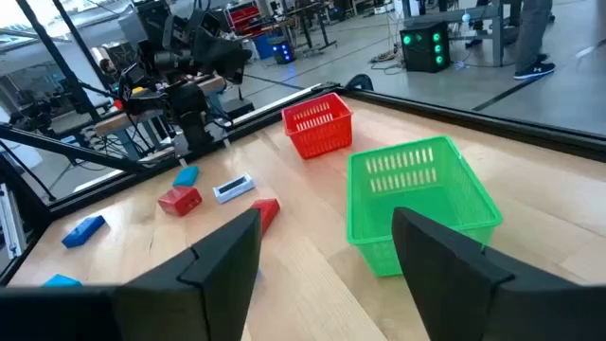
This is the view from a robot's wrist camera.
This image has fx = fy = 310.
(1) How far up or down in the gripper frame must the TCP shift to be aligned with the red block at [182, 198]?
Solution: down by 15.9 cm
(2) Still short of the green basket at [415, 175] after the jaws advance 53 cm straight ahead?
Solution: no
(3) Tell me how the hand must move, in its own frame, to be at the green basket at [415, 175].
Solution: right by 11.9 cm, down by 7.6 cm and forward by 23.2 cm
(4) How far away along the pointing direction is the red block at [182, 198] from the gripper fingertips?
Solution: ~34.1 cm
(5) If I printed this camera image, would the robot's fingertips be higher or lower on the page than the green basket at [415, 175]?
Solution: lower
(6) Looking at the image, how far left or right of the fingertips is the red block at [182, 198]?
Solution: left by 20.0 cm
